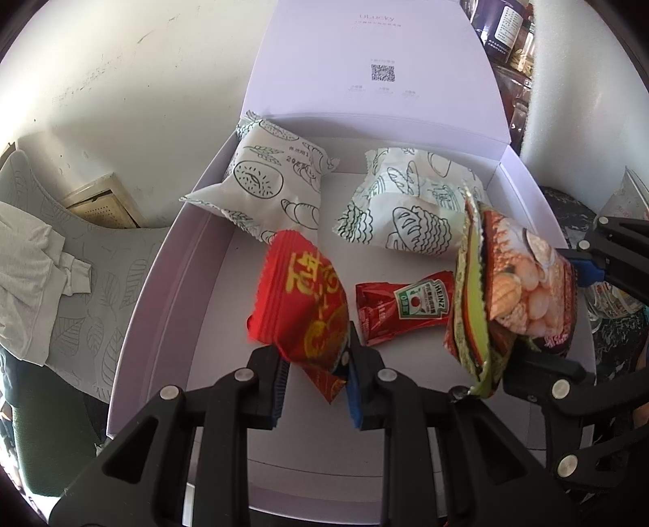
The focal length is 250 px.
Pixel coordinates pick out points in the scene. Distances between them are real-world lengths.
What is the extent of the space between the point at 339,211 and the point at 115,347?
1.828ft

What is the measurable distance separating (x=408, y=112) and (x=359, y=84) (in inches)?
1.73

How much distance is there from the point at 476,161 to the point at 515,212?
0.178 feet

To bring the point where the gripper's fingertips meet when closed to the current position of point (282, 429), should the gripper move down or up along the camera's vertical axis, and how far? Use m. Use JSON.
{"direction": "down", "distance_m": 0.054}

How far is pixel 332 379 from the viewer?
0.332 ft

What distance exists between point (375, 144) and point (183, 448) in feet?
0.686

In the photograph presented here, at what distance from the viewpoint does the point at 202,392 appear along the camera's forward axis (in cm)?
6.9

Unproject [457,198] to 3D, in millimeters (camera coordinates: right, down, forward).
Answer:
(86, -38, 132)

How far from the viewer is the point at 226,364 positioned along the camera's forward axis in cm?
12.7

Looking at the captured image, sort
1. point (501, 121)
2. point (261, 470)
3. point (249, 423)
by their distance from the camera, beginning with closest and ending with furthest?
point (249, 423) < point (261, 470) < point (501, 121)

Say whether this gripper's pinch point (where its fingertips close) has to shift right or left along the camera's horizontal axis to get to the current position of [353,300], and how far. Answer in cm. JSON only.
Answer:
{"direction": "right", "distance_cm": 2.2}

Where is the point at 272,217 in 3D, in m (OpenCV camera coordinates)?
(-0.024, -0.023, 0.132)

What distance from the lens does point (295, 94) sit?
163 mm

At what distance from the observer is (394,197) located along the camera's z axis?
129 millimetres

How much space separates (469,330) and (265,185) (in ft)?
0.376

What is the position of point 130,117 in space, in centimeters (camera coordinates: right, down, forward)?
(-39.6, -30.2, 35.1)

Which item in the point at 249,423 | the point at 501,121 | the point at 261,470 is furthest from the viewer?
the point at 501,121

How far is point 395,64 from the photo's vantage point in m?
0.151

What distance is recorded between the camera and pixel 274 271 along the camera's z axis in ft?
0.239

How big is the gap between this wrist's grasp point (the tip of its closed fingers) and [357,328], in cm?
2.3

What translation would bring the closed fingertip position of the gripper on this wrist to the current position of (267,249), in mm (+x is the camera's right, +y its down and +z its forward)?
(-33, -42, 36)

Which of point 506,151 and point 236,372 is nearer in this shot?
point 236,372

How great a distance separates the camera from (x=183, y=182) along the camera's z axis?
52.7cm

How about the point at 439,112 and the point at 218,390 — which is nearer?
the point at 218,390

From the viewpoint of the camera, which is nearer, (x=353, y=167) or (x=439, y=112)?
(x=439, y=112)

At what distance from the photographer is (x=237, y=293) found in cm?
15.0

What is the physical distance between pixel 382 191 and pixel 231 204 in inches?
3.24
